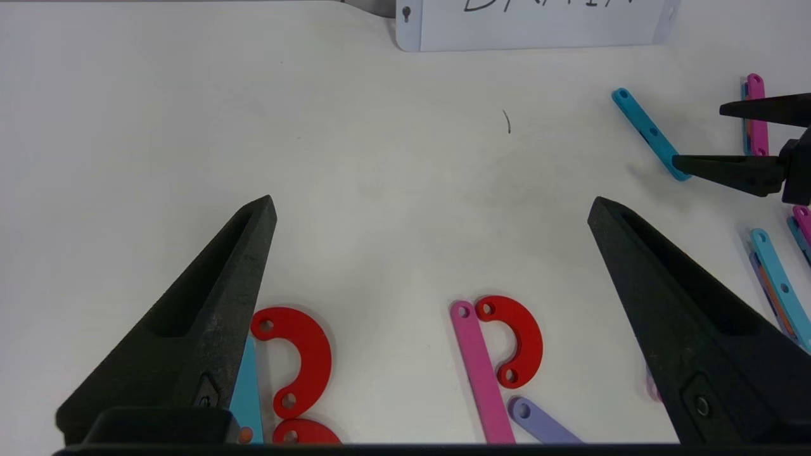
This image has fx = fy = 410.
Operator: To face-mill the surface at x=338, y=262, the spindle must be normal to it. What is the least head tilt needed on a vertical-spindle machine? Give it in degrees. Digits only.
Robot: 0
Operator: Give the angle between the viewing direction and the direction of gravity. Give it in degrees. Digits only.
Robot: 25
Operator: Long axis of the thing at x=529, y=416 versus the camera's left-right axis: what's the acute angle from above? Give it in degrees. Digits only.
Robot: 35
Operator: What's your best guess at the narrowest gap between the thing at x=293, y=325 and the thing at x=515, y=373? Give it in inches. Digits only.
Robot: 4.4
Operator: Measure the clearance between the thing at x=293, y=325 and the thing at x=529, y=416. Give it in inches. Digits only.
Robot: 5.0
